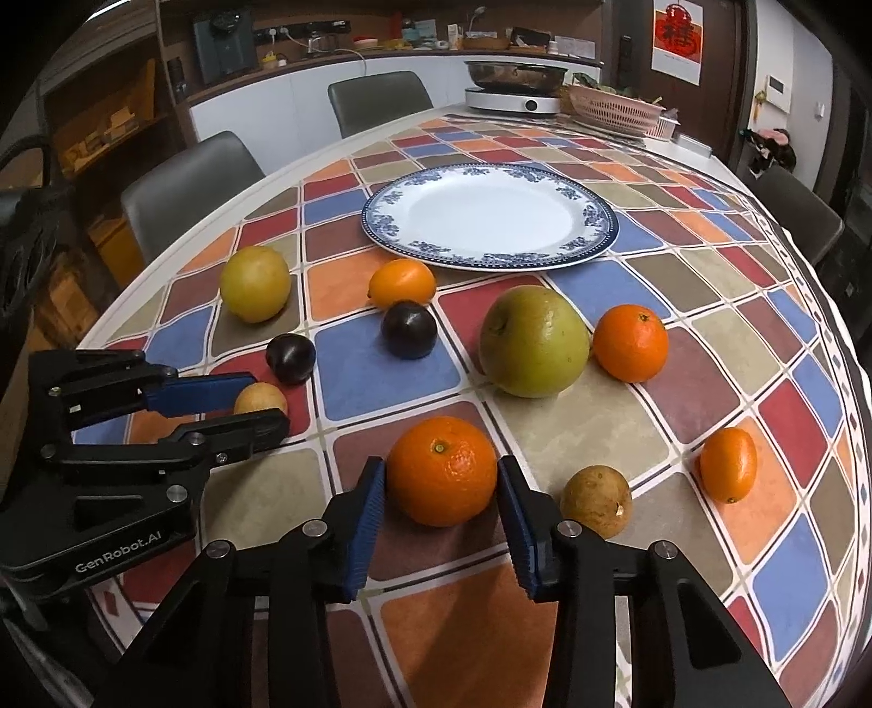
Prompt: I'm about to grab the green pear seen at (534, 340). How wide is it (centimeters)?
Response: Approximately 4.8 cm.

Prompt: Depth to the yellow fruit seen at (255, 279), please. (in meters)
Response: Estimated at 0.174 m.

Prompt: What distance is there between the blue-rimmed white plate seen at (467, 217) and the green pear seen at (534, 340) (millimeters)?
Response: Around 181 mm, point to point.

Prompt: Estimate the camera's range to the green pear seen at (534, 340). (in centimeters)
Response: The green pear seen at (534, 340) sits about 12.4 cm away.

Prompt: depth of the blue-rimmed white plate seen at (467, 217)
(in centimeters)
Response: 26.0 cm, roughly.

